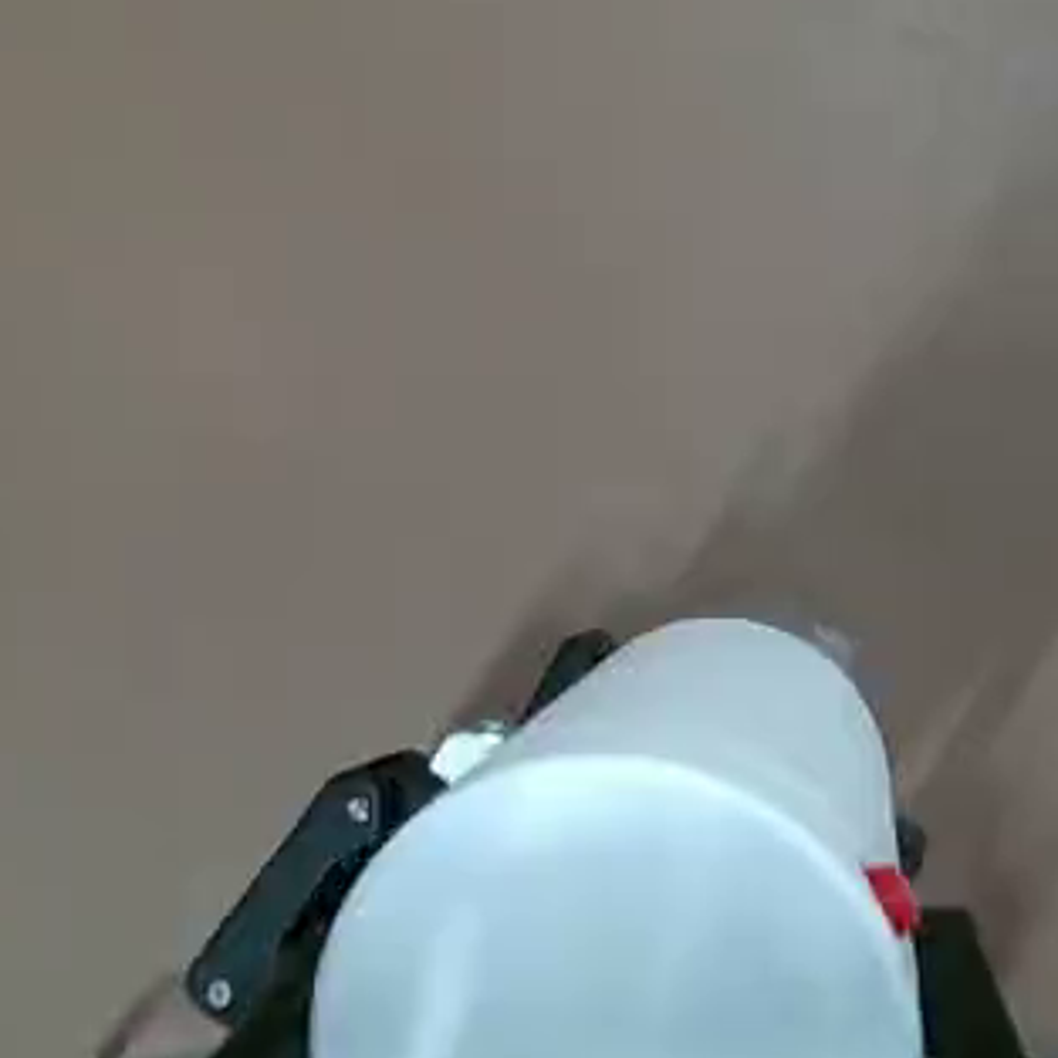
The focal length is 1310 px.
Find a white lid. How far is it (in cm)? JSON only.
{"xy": [620, 1025], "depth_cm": 11.5}
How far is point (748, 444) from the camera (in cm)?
30.0
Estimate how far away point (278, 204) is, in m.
0.32
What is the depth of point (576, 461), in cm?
30.6
